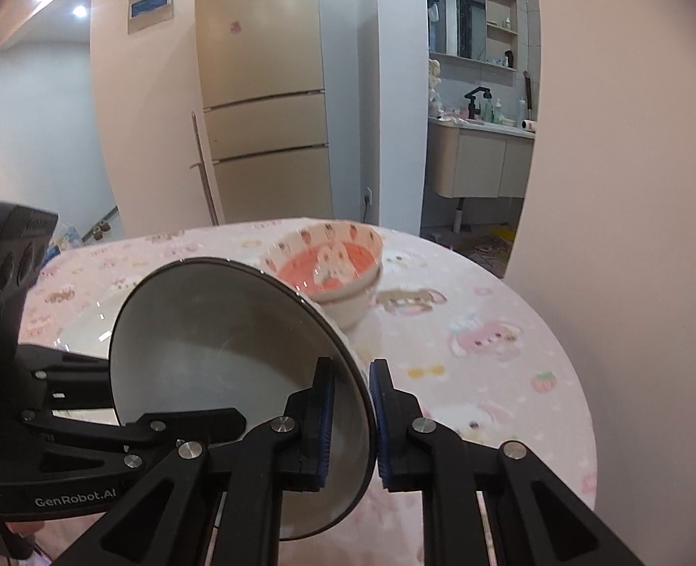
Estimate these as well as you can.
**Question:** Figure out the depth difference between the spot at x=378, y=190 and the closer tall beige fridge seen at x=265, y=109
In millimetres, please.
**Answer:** roughly 405 millimeters

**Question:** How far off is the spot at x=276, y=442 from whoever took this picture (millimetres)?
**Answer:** roughly 71 millimeters

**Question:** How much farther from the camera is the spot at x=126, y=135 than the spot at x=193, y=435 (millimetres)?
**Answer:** roughly 1232 millimeters

